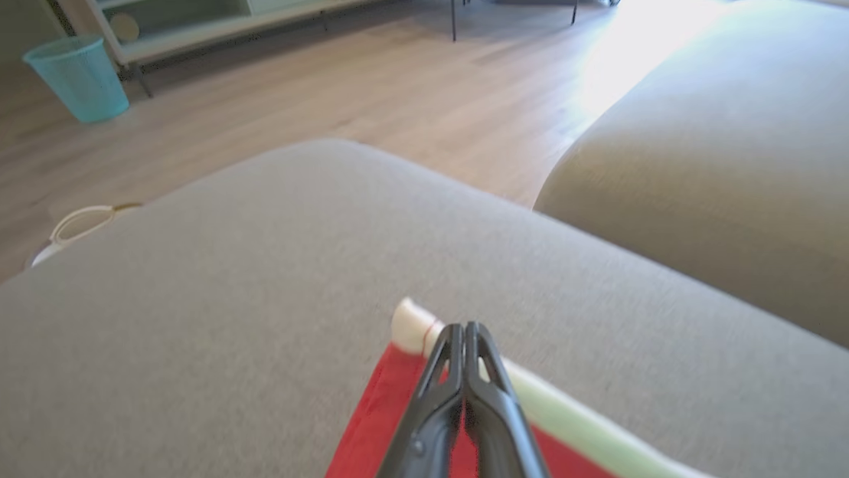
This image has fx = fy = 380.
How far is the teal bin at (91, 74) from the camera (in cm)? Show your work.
Physical size ≈ 22.7 cm
Opposite edges: (53, 91), (113, 66)
Size in the image = √((113 - 53)² + (91 - 66)²) = 65 px
Distance from the camera = focal length × physical size / size in the image = 380 × 22.7 / 65 = 132.7 cm
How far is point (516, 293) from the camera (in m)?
0.267
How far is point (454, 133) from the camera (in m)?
1.278
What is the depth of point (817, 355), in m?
0.235
